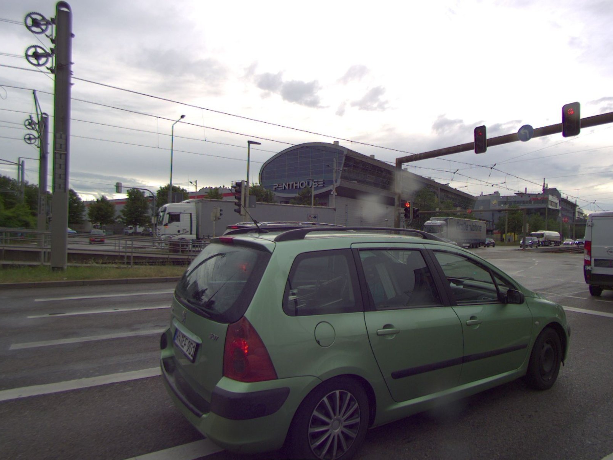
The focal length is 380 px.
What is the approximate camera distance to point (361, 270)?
308cm

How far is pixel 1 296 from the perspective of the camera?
7377 millimetres

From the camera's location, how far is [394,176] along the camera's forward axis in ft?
64.8

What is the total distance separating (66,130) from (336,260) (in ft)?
36.1

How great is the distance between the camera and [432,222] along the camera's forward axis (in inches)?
2051

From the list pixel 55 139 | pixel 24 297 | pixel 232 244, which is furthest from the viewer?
pixel 55 139

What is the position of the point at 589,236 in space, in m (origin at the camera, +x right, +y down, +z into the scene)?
(7.24, 0.16, 9.75)

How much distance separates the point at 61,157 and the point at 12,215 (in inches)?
1421

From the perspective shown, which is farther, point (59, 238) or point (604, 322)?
point (59, 238)

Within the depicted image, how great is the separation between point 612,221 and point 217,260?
1089 cm

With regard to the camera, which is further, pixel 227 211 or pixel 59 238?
pixel 227 211

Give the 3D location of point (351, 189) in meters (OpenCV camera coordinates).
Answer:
(8.86, -7.54, 73.82)

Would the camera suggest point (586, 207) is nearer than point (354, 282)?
No

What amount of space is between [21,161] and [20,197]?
12.1 feet

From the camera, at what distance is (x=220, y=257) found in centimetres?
218

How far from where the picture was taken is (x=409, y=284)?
2916mm

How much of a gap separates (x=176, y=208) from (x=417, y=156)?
60.5 ft

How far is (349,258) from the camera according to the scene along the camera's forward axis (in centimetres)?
308

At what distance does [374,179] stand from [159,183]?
42385 mm

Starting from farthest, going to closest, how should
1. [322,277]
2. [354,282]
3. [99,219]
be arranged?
1. [99,219]
2. [354,282]
3. [322,277]

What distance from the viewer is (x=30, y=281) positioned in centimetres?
879

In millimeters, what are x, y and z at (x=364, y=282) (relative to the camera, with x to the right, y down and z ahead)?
(471, 413, 3073)

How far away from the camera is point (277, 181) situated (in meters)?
75.7
